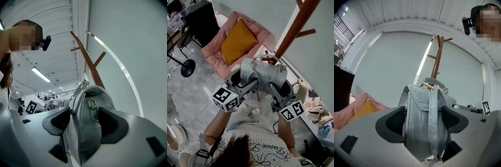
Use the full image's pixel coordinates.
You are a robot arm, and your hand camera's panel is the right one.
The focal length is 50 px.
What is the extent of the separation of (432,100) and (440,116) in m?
0.05

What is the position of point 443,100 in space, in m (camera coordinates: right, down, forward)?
(0.058, 0.038, 0.098)

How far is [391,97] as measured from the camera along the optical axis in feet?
2.23

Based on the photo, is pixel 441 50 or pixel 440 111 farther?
pixel 441 50

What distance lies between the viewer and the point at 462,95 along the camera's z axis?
637 mm

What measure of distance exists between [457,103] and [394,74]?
112.3 cm

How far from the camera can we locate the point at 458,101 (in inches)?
24.67

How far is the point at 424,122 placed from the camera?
0.265 ft

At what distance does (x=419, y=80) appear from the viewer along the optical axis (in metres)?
0.71

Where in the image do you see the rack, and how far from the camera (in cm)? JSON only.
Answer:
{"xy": [437, 59], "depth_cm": 27.2}

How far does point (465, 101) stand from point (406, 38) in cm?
181.6

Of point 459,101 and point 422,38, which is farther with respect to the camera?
point 422,38

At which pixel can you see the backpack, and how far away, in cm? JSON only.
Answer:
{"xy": [425, 123], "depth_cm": 8.0}

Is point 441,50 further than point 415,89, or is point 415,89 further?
point 441,50

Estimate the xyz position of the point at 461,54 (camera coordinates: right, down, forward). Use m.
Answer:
(1.001, -0.686, 0.790)

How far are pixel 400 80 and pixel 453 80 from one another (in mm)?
849

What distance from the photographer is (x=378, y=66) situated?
2.629 feet

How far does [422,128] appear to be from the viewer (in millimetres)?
77

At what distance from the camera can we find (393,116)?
6.9 centimetres
